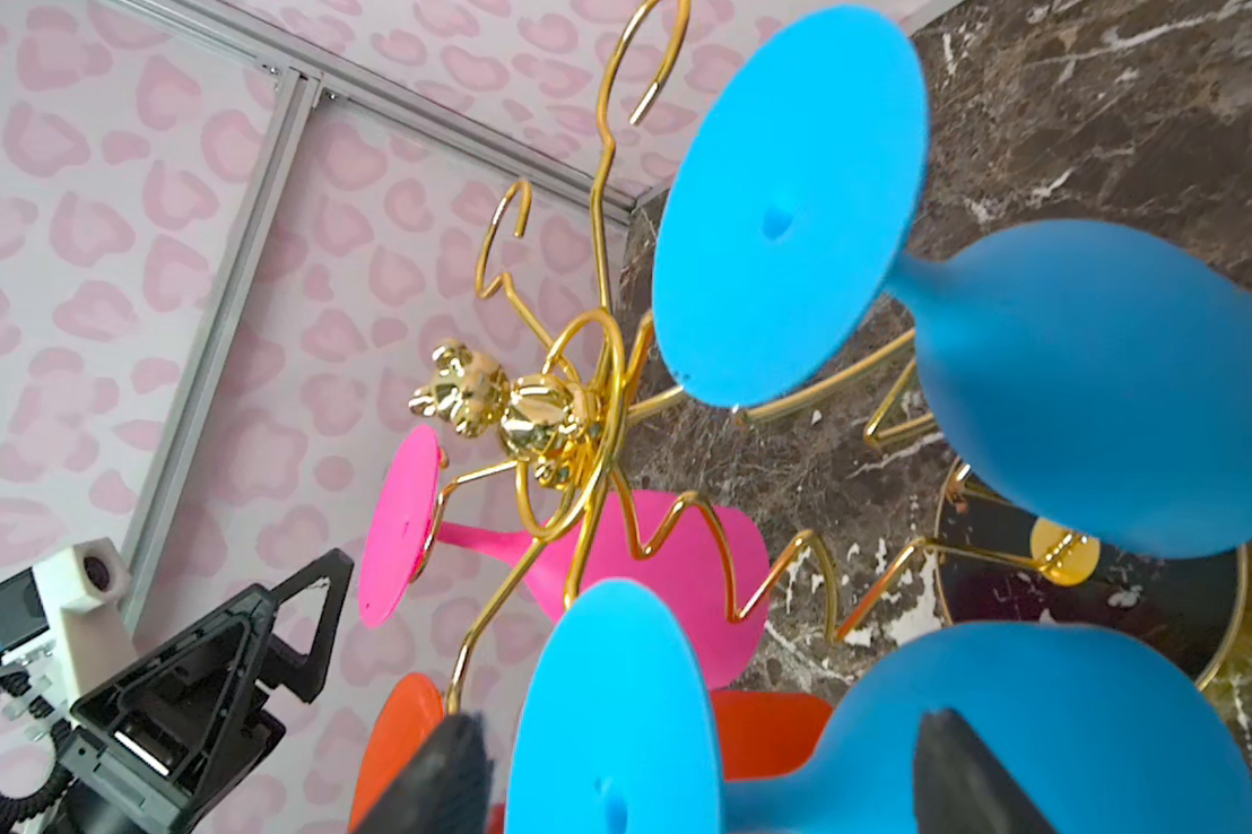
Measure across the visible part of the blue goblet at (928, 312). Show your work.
Real size ≈ 17.8 cm
Endpoints: (696, 136), (1237, 546)
Size in the image = sqrt((1237 - 696)^2 + (546 - 136)^2) = 679 px
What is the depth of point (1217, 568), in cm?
31.9
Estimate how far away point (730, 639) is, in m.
0.348
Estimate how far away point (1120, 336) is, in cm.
18.0
